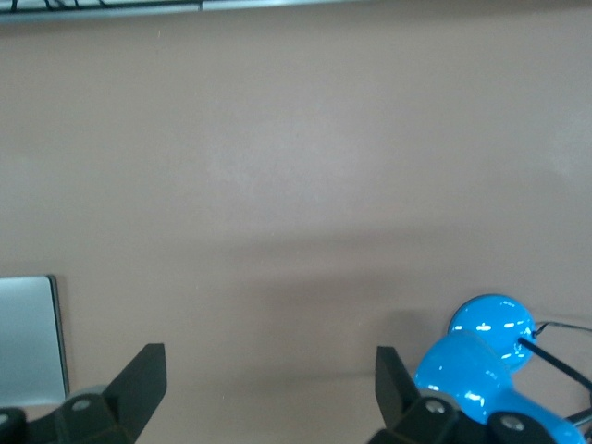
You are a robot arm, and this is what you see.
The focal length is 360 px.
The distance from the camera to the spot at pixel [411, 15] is 53.9cm.
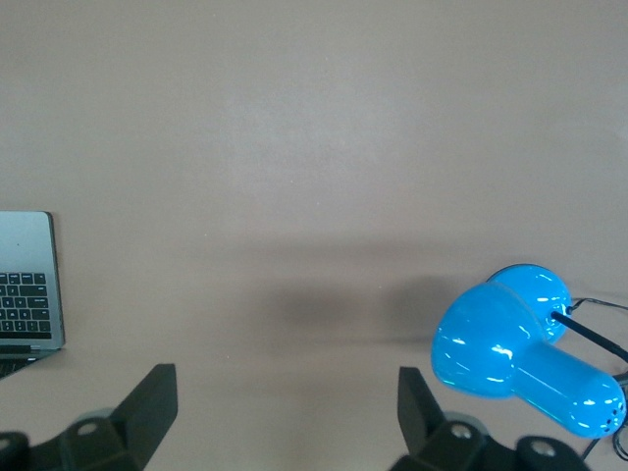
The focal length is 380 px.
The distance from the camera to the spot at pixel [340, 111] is 52.8cm.
